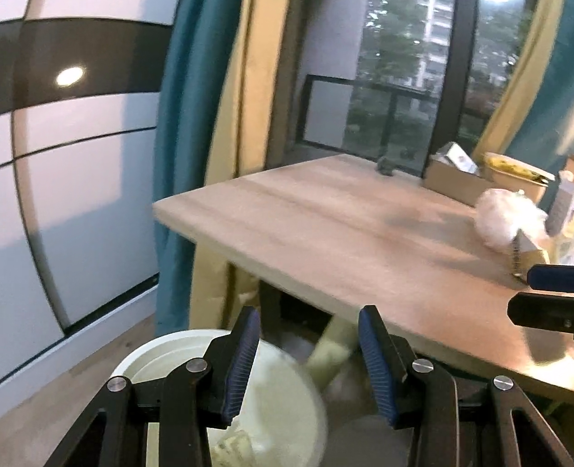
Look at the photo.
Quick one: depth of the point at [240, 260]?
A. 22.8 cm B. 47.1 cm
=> A
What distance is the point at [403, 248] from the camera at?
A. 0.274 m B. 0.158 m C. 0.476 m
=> A
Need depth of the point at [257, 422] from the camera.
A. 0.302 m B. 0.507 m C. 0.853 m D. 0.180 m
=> A
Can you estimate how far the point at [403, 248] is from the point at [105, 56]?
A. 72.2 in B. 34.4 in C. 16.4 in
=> B
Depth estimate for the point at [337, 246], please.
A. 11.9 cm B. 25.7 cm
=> B
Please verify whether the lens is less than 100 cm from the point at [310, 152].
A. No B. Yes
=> A
